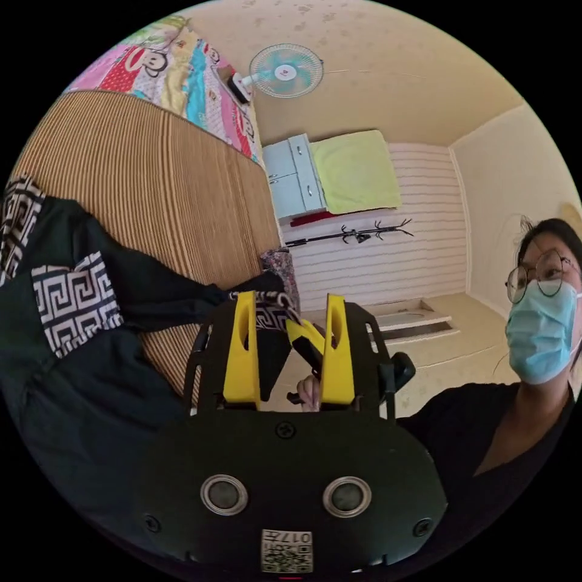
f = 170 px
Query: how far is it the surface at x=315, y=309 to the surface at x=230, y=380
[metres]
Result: 2.449 metres
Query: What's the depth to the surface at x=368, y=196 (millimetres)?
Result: 1566 millimetres
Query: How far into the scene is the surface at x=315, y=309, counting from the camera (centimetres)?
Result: 248.6 centimetres
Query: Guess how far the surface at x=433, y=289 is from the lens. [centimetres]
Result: 205.0 centimetres
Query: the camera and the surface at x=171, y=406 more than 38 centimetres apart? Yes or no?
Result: no
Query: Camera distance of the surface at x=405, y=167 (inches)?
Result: 61.7 inches
